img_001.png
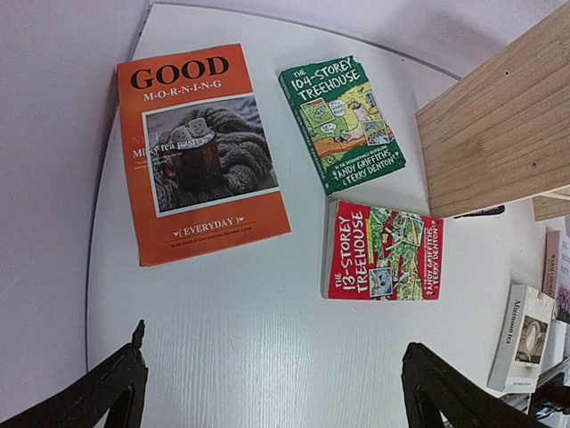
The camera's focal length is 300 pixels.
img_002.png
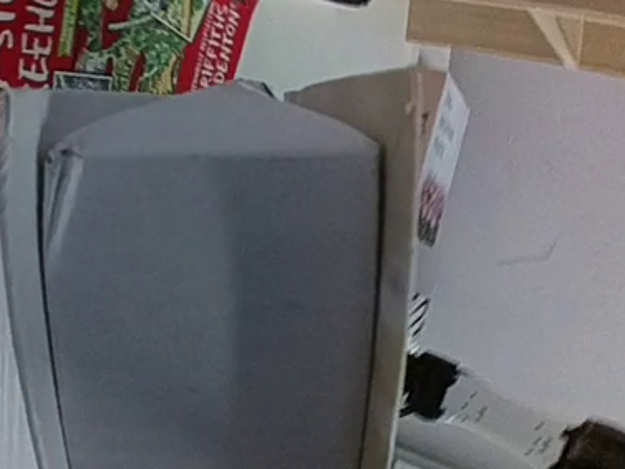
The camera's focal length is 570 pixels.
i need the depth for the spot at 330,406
Roughly 2.5 inches
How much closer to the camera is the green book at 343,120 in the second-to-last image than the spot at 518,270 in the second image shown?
19.5 inches
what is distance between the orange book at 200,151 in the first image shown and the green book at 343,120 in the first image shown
Roughly 8.2 inches
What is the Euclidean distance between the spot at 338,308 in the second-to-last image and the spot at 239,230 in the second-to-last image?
Roughly 7.0 inches
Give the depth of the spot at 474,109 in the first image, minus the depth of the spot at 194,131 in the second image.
12.0 inches
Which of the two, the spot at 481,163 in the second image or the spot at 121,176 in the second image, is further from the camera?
The spot at 481,163 in the second image
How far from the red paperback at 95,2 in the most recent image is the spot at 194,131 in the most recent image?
Roughly 9.3 inches
